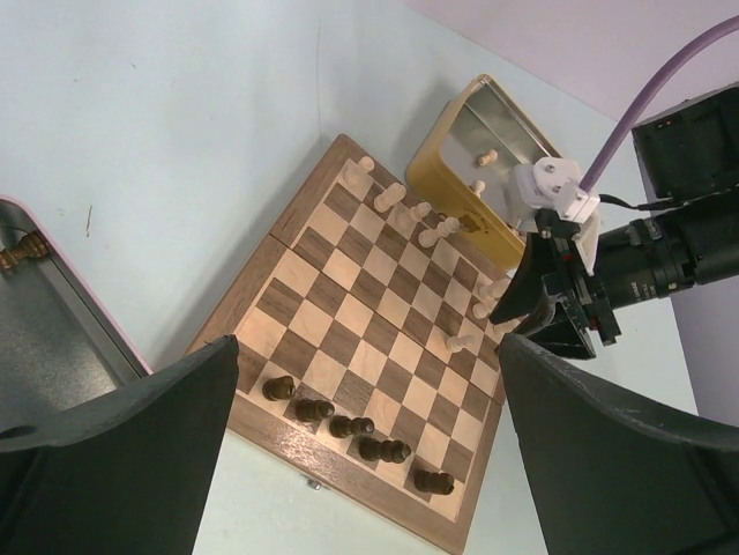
Query: How far away does the spot at (468, 429) sit from the point where this was shot?
Options: 424 mm | 203 mm
Result: 424 mm
Query: How far away from the viewer does the spot at (714, 296) sit?
Options: 772 mm | 373 mm
Result: 772 mm
Query: How far does the camera sit from the spot at (214, 271)?
Options: 362 mm | 194 mm
Result: 362 mm
Query: Estimate how far from the lens the spot at (56, 147) is.
Options: 324 mm | 521 mm | 1350 mm | 839 mm
Result: 324 mm
Query: Could you estimate how far the spot at (42, 264) is from the camera?
Options: 151 mm | 78 mm | 295 mm
Result: 295 mm
